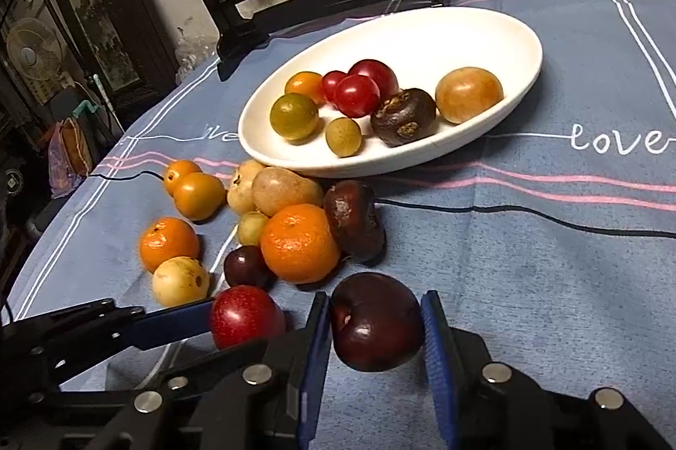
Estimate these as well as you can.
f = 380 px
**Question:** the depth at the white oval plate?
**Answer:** 13.7 inches.

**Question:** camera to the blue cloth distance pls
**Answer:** 7.6 inches.

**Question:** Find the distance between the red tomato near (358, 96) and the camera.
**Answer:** 9.7 inches.

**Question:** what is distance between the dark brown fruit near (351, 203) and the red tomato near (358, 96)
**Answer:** 3.7 inches.

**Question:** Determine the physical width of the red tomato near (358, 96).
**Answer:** 1.2 inches.

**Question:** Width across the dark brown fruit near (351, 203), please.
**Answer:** 1.0 inches.

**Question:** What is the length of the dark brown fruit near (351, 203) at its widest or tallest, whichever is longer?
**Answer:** 1.7 inches.

